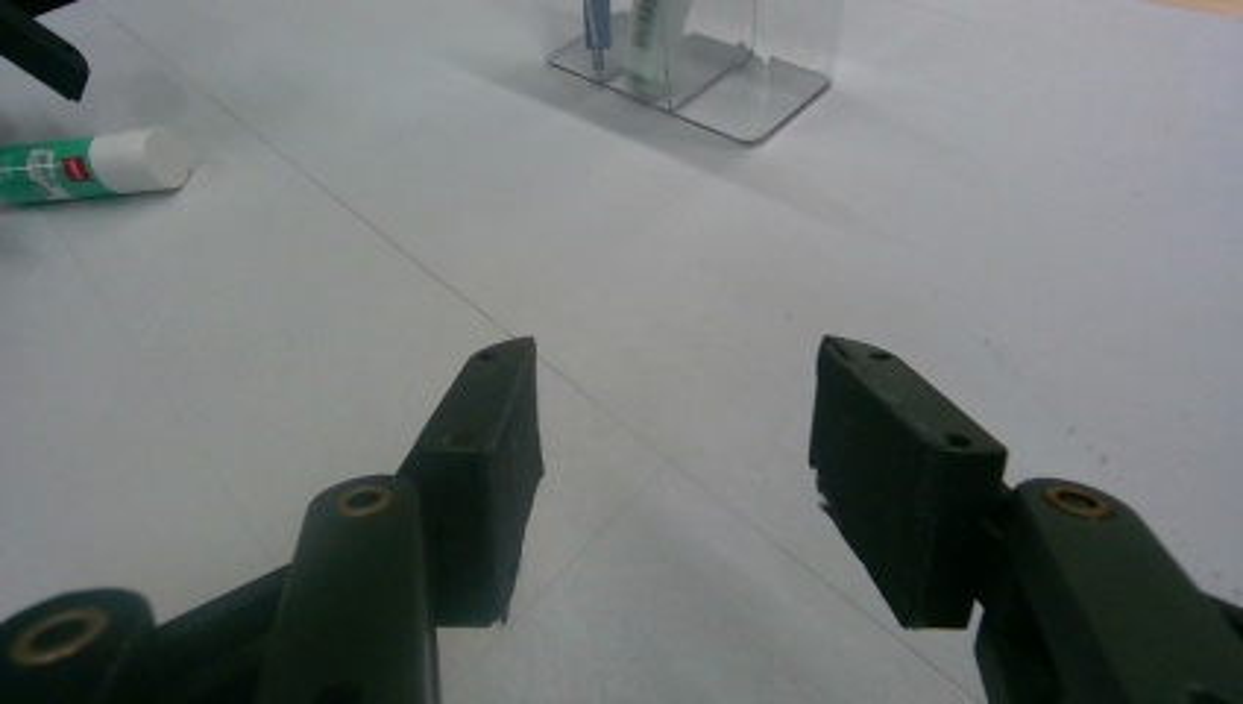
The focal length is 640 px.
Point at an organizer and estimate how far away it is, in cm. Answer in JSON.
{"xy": [722, 63], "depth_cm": 23.0}
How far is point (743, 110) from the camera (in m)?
0.242
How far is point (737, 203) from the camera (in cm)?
23.1
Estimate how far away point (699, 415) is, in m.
0.181
